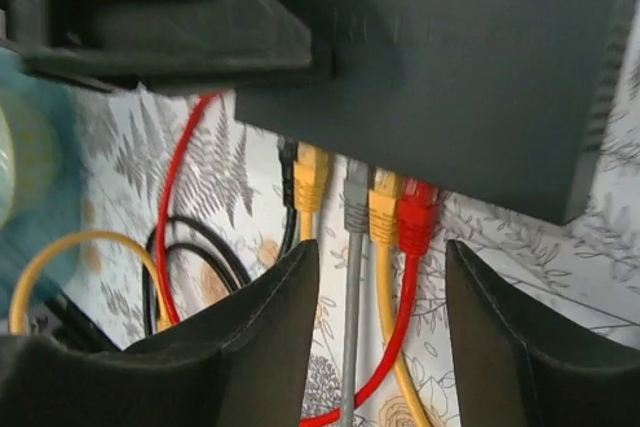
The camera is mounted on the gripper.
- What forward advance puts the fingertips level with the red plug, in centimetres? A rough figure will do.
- Roughly 4 centimetres.
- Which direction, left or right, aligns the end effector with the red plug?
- Right.
